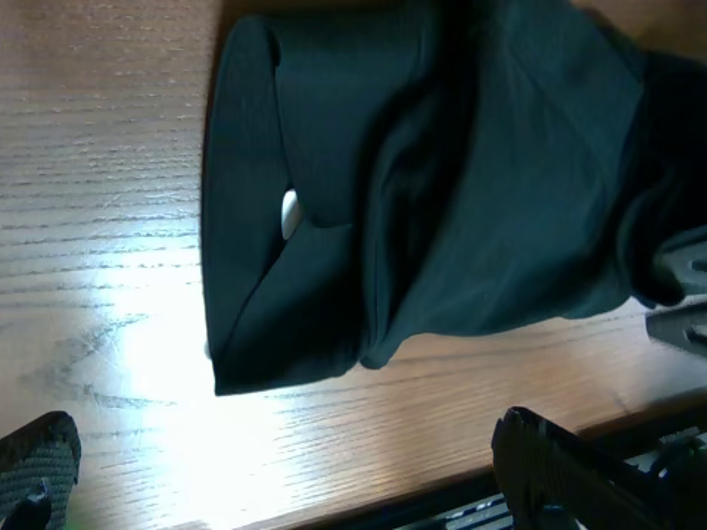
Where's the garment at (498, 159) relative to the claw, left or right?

That's right.

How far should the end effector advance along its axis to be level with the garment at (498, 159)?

I'd say 155 mm.

